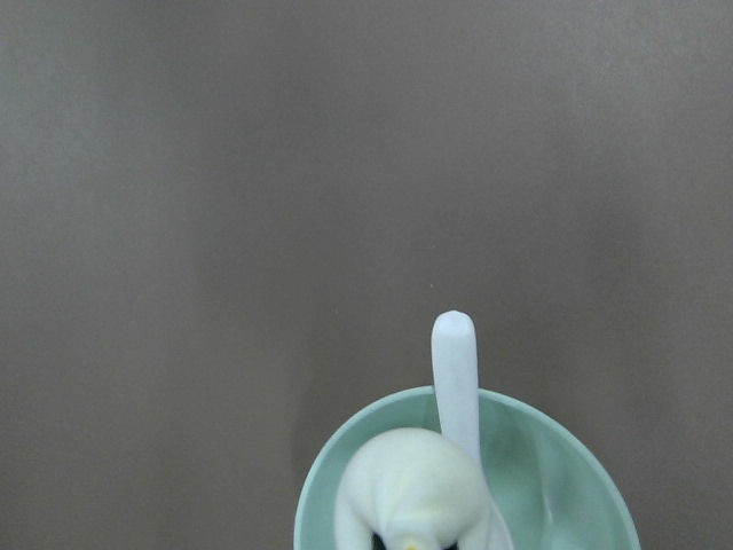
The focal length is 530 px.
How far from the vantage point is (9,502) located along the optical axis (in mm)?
340

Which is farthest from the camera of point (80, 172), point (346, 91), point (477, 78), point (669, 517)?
point (80, 172)

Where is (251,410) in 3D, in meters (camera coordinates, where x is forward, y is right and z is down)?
(0.297, -0.065, 0.077)

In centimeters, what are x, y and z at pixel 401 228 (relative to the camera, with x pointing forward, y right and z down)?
(28.3, 1.8, -2.4)

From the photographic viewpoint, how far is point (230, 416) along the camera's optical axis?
0.30 m

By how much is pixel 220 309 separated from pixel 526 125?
0.644ft

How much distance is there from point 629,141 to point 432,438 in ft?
0.61

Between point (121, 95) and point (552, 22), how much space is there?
0.872 ft

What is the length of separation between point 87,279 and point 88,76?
13.7 centimetres

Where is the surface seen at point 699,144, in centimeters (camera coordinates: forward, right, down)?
(24.5, 15.4, -6.0)

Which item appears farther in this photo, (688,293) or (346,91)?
(346,91)

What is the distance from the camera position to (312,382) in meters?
0.29

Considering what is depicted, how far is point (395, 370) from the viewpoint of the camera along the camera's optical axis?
276 mm

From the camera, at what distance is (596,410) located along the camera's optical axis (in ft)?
0.81

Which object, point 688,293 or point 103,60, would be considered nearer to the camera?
point 688,293

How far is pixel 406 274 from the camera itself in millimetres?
280

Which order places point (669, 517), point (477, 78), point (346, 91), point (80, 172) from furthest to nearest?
point (80, 172) > point (346, 91) > point (477, 78) > point (669, 517)

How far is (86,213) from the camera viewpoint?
13.53 inches

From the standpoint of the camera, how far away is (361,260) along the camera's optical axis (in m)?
0.29

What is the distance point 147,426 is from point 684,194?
1.031 ft

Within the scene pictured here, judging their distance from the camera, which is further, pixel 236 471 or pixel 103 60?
pixel 103 60

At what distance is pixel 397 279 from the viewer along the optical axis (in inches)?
11.05

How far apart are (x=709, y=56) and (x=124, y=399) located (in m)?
0.36
